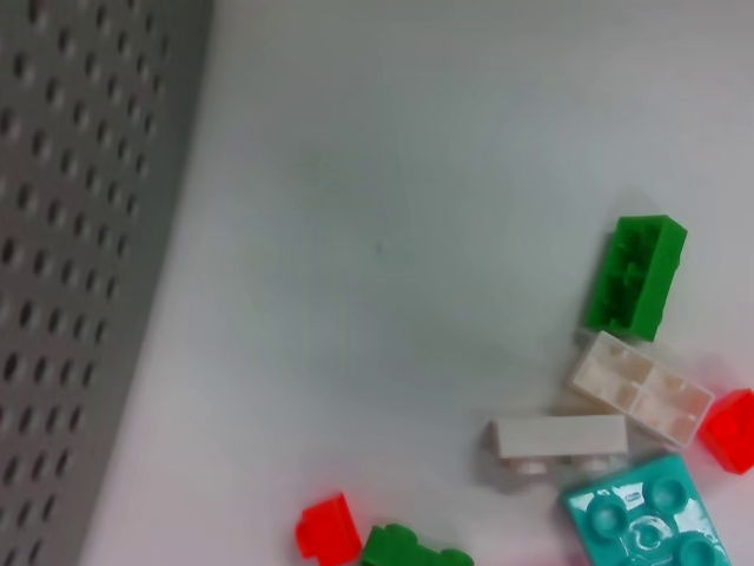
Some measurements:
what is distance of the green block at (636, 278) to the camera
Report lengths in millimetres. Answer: About 187 mm.
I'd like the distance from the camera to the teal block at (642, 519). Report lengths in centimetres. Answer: About 18.0 cm.
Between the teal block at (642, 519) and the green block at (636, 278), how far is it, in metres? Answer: About 0.060 m.
